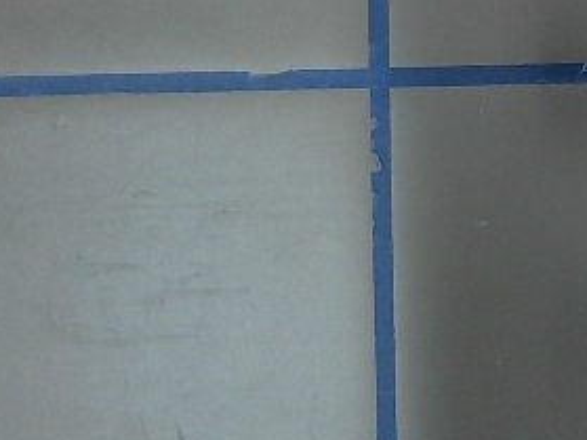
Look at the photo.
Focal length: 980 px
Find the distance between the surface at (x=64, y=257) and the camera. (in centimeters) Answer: 50.3 cm
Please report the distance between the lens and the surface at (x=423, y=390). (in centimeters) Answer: 49.8 cm
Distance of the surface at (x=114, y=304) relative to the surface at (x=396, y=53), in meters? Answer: 0.188 m
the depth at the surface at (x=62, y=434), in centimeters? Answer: 51.9 cm
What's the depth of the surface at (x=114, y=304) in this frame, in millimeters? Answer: 505 mm
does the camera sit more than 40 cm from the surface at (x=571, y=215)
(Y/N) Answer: Y
